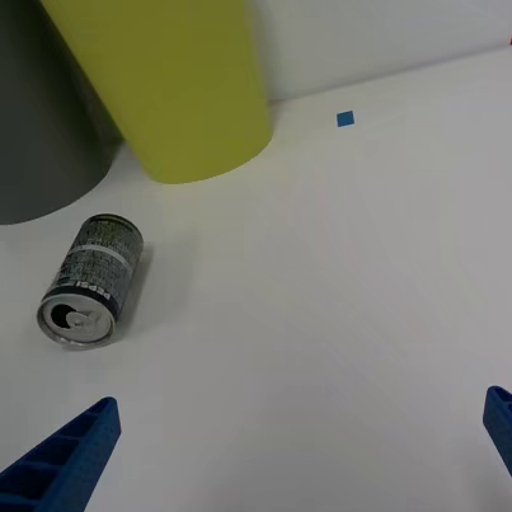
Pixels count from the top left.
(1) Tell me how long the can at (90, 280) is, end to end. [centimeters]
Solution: 11.1 centimeters
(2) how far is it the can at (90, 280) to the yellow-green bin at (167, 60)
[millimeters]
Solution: 220 millimeters
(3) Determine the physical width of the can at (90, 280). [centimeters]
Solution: 5.2 centimeters
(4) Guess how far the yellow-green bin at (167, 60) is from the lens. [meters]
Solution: 0.445 meters
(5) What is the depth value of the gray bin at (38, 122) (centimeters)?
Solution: 50.9 centimeters
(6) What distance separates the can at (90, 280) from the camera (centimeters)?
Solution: 34.5 centimeters
